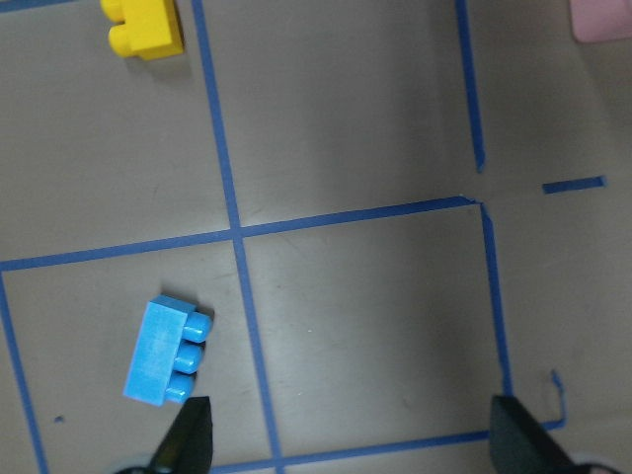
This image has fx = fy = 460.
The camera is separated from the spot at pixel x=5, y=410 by 18.1 inches.
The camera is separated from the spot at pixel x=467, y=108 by 16.8 inches.
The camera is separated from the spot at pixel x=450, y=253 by 17.3 inches.
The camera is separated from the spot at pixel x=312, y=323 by 17.6 inches.
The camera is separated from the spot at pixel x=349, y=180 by 17.1 inches.
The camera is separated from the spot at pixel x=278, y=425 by 18.0 inches.
